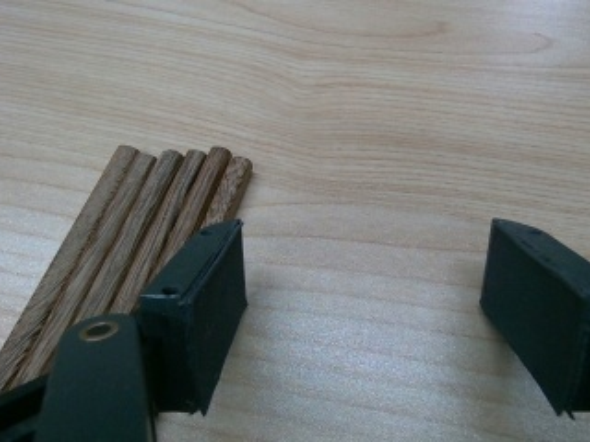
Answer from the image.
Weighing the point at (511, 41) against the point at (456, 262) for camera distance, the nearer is the point at (456, 262).
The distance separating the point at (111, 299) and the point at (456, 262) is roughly four inches.
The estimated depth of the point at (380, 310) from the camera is four inches.
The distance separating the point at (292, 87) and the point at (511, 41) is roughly four inches.
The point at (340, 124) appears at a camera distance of five inches.
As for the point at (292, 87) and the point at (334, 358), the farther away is the point at (292, 87).
